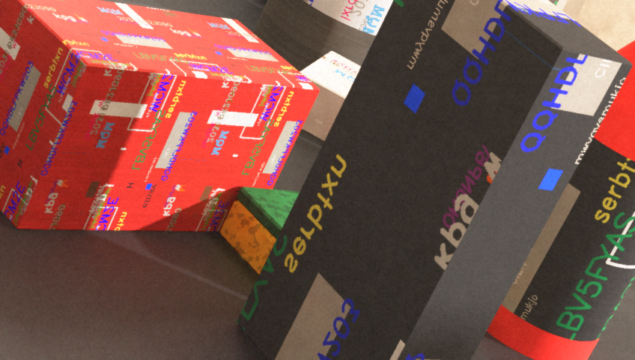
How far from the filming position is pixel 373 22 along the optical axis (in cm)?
98.4

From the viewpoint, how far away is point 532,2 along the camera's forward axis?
0.61 m

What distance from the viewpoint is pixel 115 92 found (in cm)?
66.2

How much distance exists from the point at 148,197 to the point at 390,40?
0.14 metres

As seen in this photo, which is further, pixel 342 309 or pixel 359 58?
pixel 359 58

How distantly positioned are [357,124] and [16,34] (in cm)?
14.4

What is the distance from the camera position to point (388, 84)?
0.63 m

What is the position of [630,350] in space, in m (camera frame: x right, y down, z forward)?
(0.154, 0.084, 0.840)

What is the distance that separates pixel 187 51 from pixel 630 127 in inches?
7.67

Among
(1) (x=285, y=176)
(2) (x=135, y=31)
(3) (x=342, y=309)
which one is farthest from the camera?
(1) (x=285, y=176)

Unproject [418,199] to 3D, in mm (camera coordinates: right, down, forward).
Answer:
(36, 7, 611)

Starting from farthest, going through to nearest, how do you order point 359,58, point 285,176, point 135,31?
1. point 359,58
2. point 285,176
3. point 135,31

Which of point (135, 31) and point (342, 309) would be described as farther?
point (135, 31)

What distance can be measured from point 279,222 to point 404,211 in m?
0.12

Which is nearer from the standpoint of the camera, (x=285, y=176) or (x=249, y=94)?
(x=249, y=94)

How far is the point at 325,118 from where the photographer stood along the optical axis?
2.985 ft

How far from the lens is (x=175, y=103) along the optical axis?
68.7cm

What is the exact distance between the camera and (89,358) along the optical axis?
60.8 centimetres

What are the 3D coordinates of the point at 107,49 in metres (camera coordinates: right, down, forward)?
(-0.082, -0.051, 0.668)

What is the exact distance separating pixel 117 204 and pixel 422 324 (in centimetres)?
15.5

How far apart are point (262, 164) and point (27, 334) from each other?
0.17 meters

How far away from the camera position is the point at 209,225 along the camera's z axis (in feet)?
2.44

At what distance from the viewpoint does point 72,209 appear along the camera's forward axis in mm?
683
